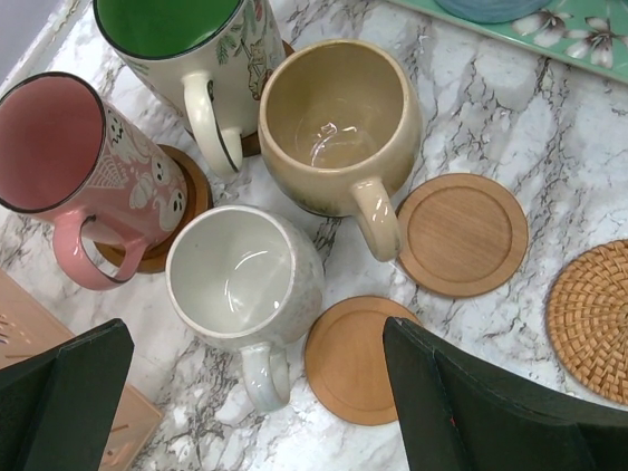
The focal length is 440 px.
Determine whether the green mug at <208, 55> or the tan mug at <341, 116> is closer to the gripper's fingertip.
the green mug
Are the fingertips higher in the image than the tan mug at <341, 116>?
no
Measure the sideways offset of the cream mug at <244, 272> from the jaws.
0.6in left
